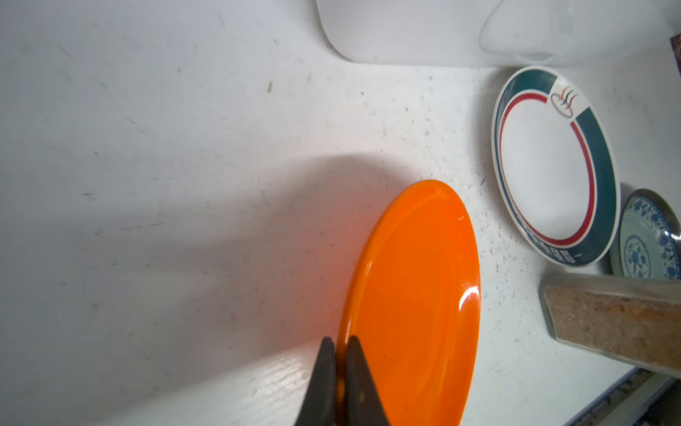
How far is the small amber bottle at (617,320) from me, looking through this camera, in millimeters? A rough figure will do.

176 mm

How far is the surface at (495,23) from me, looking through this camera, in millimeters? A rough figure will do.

153 mm

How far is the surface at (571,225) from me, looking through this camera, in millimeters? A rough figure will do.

240 mm

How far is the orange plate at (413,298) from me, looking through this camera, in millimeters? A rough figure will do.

128 mm

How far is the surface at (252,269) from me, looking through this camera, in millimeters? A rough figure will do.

141 mm

